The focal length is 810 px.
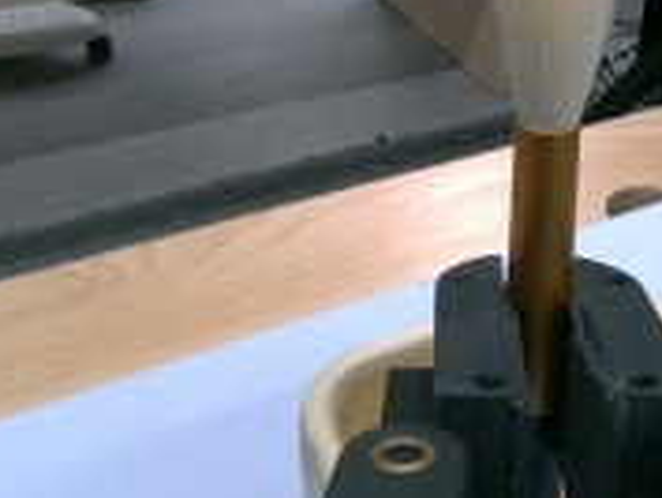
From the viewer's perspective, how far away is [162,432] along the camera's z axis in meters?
0.28

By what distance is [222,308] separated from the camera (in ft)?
1.16

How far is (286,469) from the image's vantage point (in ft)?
0.87

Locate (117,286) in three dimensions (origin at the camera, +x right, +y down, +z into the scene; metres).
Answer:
(-0.090, 0.017, 0.367)

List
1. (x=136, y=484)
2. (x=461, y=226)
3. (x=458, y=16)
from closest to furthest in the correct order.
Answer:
(x=136, y=484), (x=461, y=226), (x=458, y=16)

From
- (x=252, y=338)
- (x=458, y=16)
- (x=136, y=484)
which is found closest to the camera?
(x=136, y=484)

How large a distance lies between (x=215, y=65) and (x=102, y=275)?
4.831ft

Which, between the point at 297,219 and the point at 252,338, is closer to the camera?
the point at 252,338

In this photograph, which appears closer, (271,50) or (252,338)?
(252,338)

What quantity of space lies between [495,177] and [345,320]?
0.15 metres

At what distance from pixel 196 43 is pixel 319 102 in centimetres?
37.2

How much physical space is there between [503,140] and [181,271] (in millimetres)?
1262

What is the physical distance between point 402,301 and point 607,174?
0.550 ft

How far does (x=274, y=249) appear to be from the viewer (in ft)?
1.26

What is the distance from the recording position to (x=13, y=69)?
1776 millimetres

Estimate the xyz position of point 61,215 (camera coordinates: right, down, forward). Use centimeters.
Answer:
(-43.1, -5.3, 140.4)

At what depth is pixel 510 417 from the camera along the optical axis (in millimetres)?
76

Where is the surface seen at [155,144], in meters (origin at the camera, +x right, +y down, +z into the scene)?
(-0.314, -0.191, 1.560)

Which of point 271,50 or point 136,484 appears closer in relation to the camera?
point 136,484

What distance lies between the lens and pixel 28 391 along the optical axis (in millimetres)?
323

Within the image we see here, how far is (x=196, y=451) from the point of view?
27.4 centimetres

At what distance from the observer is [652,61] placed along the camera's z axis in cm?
133.1

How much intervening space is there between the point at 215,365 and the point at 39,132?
1.40 m
